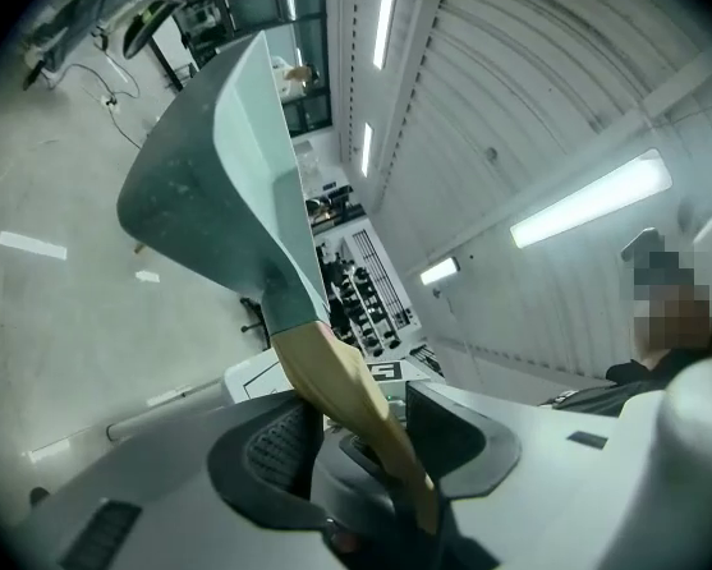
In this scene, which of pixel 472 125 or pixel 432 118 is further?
pixel 432 118

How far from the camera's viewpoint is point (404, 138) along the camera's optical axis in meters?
2.661

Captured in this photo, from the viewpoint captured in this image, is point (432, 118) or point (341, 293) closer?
point (432, 118)

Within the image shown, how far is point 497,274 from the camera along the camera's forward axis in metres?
2.085

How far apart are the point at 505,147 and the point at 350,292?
360.9 cm

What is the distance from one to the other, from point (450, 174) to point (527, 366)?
9.020 ft

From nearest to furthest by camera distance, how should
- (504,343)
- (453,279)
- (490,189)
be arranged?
(490,189)
(504,343)
(453,279)

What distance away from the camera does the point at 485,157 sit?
158.9cm

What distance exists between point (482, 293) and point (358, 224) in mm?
3337

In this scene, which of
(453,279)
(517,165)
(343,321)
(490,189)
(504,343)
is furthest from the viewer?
(343,321)

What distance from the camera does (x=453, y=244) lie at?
2560 millimetres

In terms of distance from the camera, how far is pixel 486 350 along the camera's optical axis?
9.241 ft

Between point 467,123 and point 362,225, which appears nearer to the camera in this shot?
point 467,123

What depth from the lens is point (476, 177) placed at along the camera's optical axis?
1.826 meters

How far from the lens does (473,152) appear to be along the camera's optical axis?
1.690 m

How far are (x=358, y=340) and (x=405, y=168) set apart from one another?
3.558m

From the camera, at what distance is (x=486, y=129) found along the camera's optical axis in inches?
54.82

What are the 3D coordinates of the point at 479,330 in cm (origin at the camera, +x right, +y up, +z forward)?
(205.8, -75.3, 281.5)

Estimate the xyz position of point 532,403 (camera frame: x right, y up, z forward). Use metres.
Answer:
(2.533, -1.711, 1.890)

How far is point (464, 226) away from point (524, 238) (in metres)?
1.236

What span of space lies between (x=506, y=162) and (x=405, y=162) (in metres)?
1.920

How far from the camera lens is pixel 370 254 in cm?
469.3

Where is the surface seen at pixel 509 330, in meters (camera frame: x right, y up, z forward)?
(2.093, -0.617, 2.167)
